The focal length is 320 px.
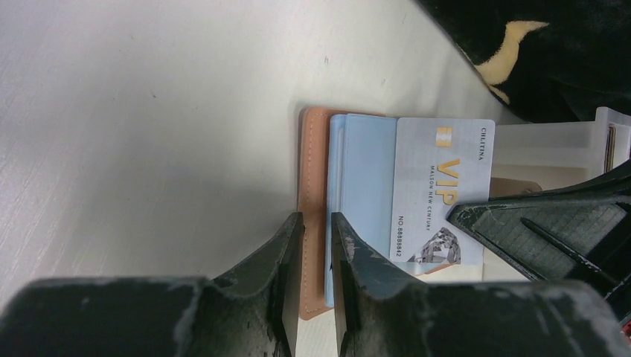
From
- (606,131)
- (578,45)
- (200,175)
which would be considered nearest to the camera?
(200,175)

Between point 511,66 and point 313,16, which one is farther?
point 511,66

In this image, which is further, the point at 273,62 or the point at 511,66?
the point at 511,66

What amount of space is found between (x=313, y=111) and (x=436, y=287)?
0.124 metres

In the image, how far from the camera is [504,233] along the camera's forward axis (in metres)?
0.177

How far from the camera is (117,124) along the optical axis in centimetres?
10.3

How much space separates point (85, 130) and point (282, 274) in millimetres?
76

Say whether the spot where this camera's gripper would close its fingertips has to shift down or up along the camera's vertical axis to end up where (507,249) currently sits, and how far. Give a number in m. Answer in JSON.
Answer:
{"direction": "down", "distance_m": 0.020}

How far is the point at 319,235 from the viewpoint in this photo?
0.157m

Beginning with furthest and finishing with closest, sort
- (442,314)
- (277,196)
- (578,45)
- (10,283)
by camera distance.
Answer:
1. (578,45)
2. (277,196)
3. (10,283)
4. (442,314)

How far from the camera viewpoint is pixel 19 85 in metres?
0.088

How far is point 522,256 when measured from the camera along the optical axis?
0.175 m

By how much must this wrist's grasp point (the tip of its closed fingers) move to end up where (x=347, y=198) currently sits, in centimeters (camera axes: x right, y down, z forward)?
(1.5, -0.9, 1.1)

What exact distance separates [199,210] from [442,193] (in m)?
0.133

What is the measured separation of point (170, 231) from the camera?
0.381ft

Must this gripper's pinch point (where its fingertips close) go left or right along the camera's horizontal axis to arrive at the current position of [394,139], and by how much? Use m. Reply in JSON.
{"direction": "right", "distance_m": 0.043}

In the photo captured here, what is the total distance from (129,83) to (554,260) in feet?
0.696

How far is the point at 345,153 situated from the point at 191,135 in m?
0.071

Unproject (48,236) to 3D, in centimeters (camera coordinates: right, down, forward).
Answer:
(-8.0, 1.7, 9.4)

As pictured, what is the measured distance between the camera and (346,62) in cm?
16.5

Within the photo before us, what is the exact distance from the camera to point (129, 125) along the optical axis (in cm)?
10.5

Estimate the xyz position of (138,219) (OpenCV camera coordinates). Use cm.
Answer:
(-6.2, 1.4, 10.9)

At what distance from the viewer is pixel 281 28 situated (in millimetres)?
138

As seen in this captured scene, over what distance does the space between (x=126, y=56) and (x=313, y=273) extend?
0.117 m

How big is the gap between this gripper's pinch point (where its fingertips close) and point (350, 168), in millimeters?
31

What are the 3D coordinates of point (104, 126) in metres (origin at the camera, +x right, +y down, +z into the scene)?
(-0.068, -0.017, 0.101)

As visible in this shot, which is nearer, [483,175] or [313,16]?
[313,16]
